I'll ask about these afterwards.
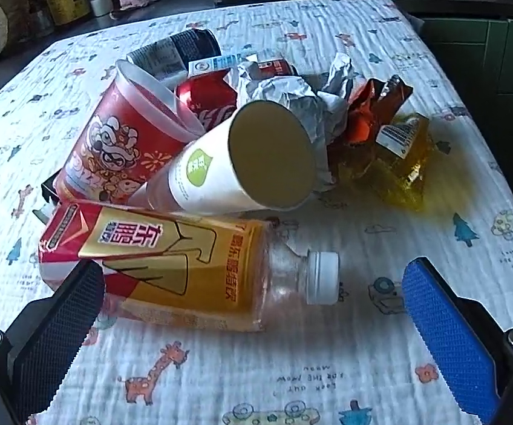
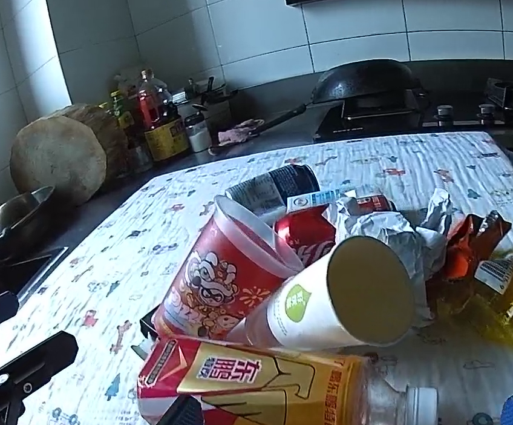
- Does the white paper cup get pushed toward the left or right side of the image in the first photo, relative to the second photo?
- Left.
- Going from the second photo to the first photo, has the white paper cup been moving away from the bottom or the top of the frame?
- The bottom.
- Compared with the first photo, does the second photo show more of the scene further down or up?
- Up.
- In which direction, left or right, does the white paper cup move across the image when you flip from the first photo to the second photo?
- Right.
